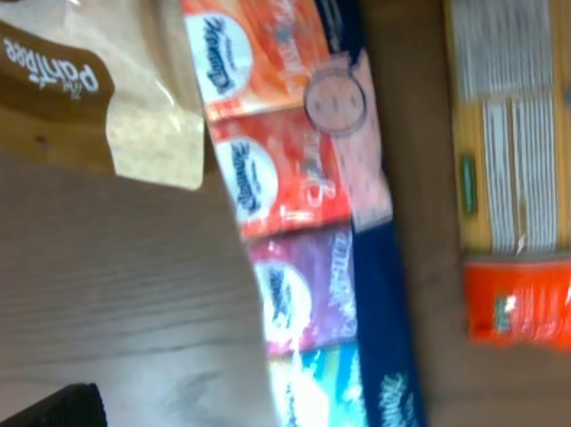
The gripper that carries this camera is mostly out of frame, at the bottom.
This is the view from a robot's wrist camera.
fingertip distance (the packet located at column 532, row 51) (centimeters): 20
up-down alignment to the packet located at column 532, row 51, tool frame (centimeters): up 7
